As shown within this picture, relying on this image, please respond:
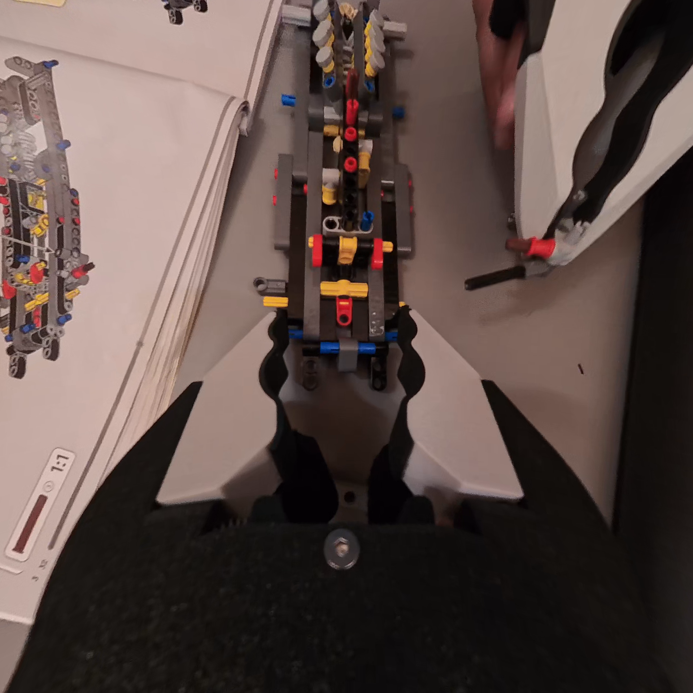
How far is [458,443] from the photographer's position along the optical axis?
7.3 cm

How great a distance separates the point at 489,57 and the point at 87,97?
193 millimetres

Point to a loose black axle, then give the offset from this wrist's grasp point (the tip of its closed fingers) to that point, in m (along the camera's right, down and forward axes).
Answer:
[491,279], offset (0.058, -0.012, -0.036)

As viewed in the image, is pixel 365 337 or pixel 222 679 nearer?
pixel 222 679

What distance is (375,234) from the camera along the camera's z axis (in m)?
0.14

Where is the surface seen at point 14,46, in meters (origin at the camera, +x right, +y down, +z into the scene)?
(-0.165, -0.149, 0.144)

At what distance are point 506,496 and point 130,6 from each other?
0.31 m

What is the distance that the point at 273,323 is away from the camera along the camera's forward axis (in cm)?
11.8

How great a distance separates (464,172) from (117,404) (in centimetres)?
22.4

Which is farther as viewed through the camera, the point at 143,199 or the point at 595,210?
the point at 143,199

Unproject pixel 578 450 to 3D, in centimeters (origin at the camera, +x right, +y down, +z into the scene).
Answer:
(11.6, 5.2, 14.5)

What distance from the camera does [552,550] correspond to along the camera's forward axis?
53mm

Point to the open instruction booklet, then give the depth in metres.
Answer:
[131,187], 0.151 metres

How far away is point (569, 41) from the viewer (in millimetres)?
85

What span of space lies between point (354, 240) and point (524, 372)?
11.0 cm

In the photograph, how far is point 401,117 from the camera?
0.17 meters

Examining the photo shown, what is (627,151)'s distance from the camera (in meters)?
0.10

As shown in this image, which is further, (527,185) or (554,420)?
(554,420)

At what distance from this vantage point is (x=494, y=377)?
0.15m
